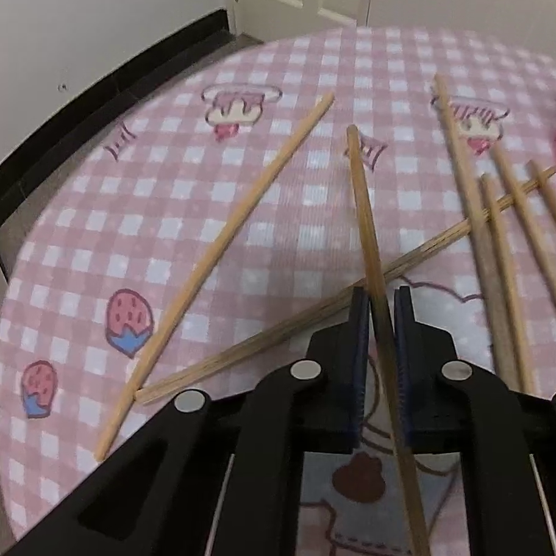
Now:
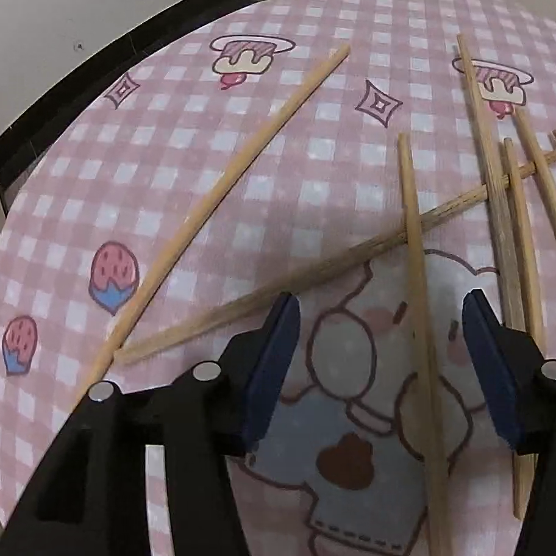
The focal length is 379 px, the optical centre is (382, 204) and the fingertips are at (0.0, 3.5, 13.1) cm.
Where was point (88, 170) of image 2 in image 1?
[94, 221]
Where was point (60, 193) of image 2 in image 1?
[68, 244]
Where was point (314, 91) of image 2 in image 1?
[304, 139]
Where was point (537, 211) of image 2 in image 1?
[517, 239]
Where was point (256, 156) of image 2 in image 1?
[255, 204]
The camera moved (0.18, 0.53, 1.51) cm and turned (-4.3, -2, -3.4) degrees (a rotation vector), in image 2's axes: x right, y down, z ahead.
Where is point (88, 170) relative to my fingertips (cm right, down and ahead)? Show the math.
Match in image 1: (94, 221)
Lens distortion: too large to triangulate
Depth by eye: about 15.1 cm
Right of the camera: about -15.2 cm
Down from the camera: about -1.7 cm
Offset = (right, down, depth) - fingertips = (-15.2, -1.7, 15.1) - (0.0, 3.5, 13.1) = (-15.2, -5.2, 2.0) cm
Between the fingers? no
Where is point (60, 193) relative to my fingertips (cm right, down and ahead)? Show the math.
Match in image 1: (68, 244)
Lens distortion: too large to triangulate
Depth by eye: about 14.1 cm
Right of the camera: about -16.5 cm
Down from the camera: about -0.5 cm
Offset = (right, down, depth) - fingertips = (-16.5, -0.5, 14.1) - (0.0, 3.5, 13.1) = (-16.5, -4.0, 1.0) cm
Between the fingers? no
